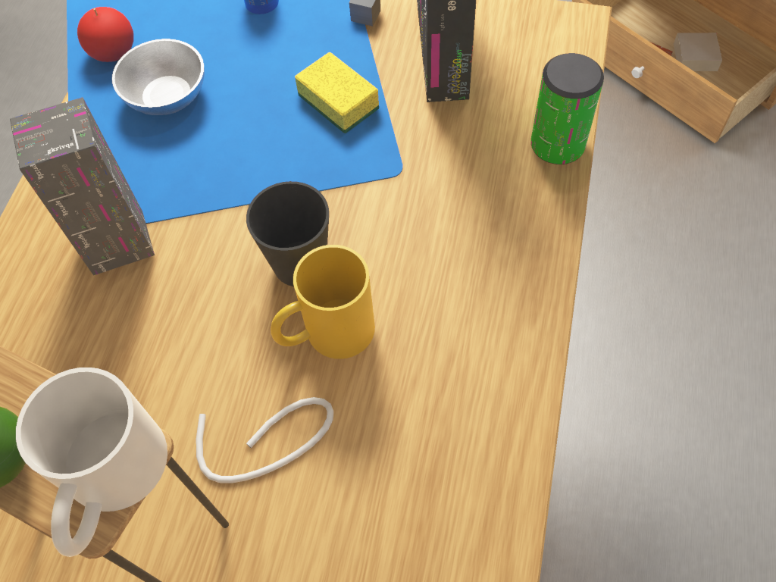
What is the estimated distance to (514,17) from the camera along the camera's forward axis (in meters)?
1.10

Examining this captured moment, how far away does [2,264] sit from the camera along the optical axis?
0.94 metres

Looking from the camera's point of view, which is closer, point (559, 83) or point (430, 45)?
point (559, 83)

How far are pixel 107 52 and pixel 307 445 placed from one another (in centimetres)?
58.6

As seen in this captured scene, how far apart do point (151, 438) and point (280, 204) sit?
0.41 meters

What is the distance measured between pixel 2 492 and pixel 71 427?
6.3 centimetres

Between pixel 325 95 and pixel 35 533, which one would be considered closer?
pixel 35 533

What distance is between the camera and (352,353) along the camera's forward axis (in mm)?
861

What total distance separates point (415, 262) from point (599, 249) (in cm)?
106.4

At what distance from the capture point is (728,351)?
5.728 ft

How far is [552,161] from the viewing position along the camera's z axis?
97.1 cm

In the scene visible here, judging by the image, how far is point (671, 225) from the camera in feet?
6.25

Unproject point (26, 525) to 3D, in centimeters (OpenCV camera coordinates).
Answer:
(-35.0, 22.7, 79.3)

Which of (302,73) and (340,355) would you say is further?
(302,73)

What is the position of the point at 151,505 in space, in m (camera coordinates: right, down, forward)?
(-0.230, 0.209, 0.798)

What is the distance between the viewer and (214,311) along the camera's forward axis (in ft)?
2.95

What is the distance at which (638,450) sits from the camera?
5.407 ft
